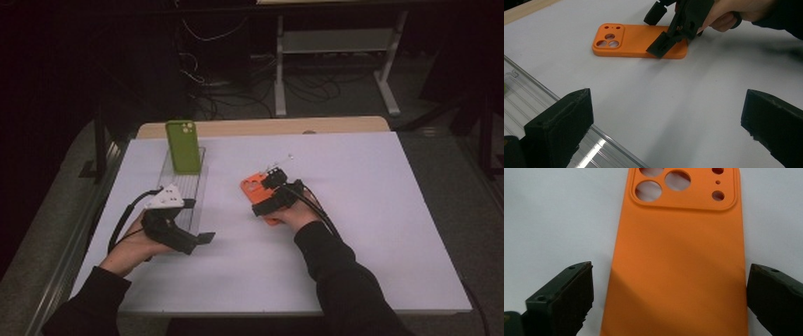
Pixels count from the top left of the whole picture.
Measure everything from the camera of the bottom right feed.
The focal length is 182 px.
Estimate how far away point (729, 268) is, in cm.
8.9
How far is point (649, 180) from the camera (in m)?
0.107
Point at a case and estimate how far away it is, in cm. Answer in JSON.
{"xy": [679, 269], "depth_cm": 9.0}
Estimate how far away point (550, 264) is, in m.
0.122
